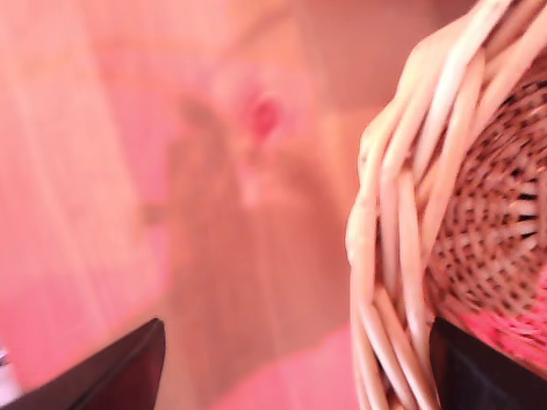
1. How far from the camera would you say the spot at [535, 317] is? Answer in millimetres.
200 mm
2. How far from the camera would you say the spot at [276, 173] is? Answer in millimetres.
218 mm
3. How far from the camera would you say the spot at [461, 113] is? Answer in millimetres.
103 mm
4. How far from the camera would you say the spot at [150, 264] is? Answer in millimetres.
233 mm
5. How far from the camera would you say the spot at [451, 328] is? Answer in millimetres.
121 mm
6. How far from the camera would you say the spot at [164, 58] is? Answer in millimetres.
220 mm
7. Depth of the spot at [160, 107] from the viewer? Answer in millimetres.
223 mm
